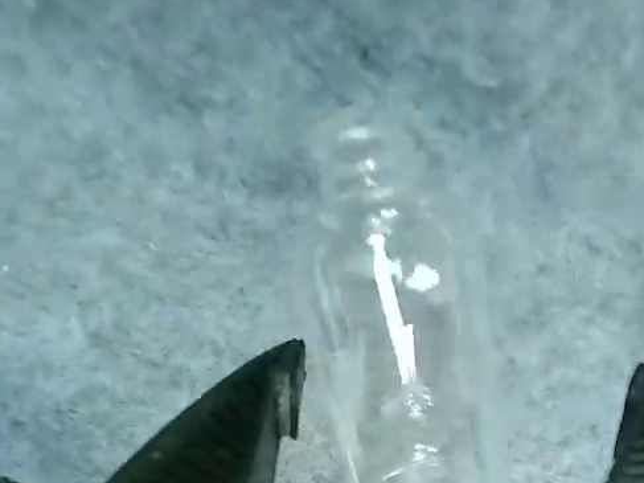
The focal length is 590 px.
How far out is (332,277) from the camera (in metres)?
0.15

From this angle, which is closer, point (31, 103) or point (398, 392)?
point (31, 103)

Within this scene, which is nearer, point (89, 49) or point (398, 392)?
point (89, 49)

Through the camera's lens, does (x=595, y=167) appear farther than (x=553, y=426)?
No

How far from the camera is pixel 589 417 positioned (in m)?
0.16

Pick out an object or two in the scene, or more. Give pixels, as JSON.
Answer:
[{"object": "clear bottle", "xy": [389, 318]}]

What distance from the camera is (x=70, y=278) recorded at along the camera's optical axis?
16.6cm

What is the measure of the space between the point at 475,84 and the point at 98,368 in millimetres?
132

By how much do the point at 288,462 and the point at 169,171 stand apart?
98mm

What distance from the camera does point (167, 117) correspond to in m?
0.14

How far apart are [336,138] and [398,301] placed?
0.05 m

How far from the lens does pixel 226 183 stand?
0.481 ft

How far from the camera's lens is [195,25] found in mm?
131

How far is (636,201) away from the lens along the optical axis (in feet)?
0.43

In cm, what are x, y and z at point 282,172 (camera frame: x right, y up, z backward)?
(-0.9, 1.6, -14.3)

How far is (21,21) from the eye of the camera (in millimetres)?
137

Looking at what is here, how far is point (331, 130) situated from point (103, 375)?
0.335 feet

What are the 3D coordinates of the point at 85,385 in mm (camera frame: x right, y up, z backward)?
(-70, -43, -183)
